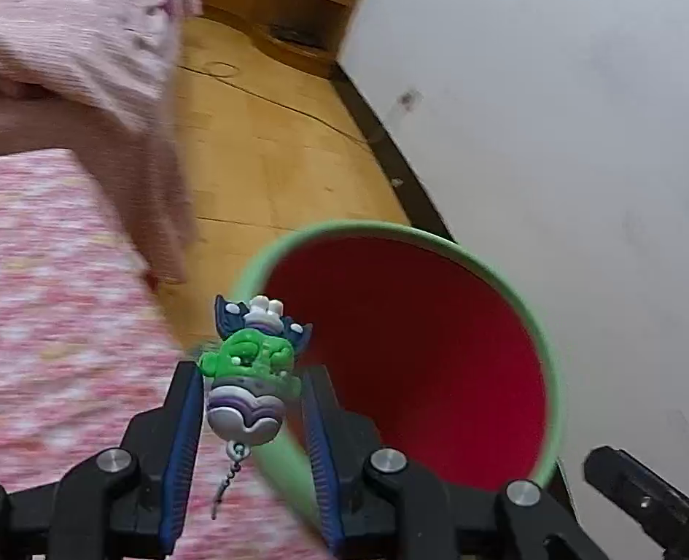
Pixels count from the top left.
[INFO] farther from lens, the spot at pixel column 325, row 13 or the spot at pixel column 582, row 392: The spot at pixel column 325, row 13.
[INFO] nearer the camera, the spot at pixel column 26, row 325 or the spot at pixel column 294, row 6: The spot at pixel column 26, row 325.
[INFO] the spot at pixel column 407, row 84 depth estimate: 157.1 cm.
